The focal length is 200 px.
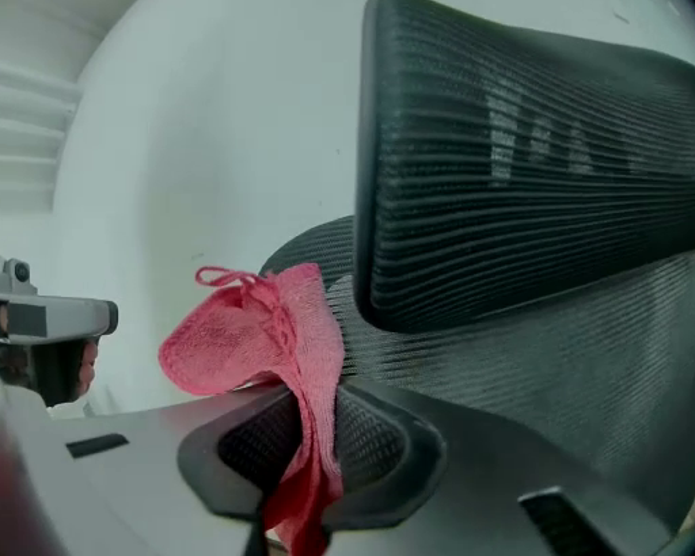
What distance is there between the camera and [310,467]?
84mm

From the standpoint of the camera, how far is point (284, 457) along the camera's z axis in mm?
79

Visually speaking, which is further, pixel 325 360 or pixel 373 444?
pixel 325 360

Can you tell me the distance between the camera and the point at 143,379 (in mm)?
263

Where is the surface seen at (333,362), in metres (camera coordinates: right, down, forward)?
(-0.006, 0.040, 0.093)

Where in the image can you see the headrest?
[540,136]

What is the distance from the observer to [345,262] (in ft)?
0.477

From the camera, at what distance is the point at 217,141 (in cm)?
21.8

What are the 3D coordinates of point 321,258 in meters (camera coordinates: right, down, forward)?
(-0.019, -0.014, 0.146)

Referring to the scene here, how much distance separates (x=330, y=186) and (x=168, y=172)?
0.279 m

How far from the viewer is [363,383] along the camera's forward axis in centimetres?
9.2

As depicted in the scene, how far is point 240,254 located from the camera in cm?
23.3

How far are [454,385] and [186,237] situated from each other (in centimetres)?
35.3

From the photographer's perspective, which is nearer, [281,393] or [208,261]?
[281,393]

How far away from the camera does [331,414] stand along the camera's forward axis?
3.55 inches

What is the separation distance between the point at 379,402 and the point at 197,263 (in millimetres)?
292

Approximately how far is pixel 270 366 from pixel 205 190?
26.8 centimetres

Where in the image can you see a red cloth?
(262, 338)
